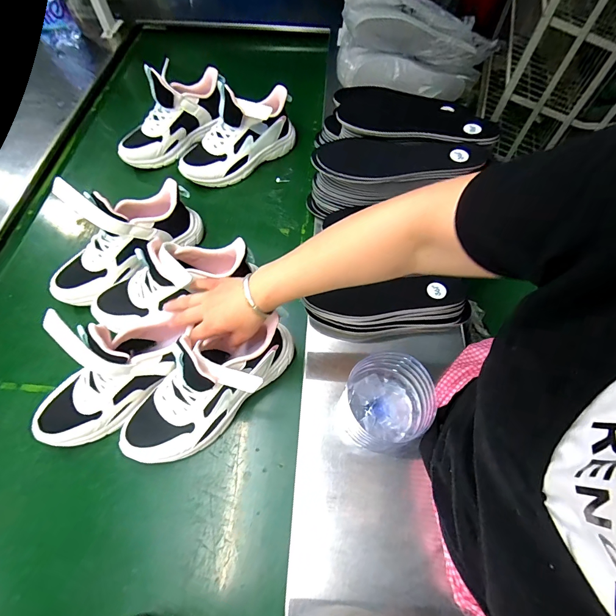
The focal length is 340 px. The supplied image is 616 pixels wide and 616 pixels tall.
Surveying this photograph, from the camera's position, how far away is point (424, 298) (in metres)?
0.484

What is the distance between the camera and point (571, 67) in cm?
134.4

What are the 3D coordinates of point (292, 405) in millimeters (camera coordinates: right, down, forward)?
(-23, 141, 493)

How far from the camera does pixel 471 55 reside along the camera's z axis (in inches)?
29.37

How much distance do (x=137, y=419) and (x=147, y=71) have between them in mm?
620

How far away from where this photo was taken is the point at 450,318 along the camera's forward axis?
504mm

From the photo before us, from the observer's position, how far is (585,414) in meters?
0.169

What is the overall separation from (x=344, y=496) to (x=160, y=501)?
0.233 m

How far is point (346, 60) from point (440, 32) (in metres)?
0.200

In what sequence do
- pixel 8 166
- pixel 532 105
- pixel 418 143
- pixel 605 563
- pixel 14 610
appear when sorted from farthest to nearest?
1. pixel 532 105
2. pixel 8 166
3. pixel 418 143
4. pixel 14 610
5. pixel 605 563

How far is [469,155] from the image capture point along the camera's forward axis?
51.9cm

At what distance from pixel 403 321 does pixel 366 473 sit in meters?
0.214

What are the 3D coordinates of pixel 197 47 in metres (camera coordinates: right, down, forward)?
(-0.344, -0.815, 1.064)

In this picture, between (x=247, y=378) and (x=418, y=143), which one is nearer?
(x=247, y=378)

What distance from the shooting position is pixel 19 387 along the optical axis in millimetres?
502

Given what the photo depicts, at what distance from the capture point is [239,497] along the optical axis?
0.437 m

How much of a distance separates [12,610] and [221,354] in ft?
1.178

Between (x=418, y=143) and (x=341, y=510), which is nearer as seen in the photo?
(x=341, y=510)

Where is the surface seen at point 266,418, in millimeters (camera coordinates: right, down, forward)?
(-58, 156, 481)

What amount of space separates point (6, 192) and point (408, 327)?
787 millimetres

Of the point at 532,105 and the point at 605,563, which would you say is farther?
the point at 532,105

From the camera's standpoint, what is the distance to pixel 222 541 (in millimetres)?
417

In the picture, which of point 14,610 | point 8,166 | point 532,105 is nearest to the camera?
point 14,610
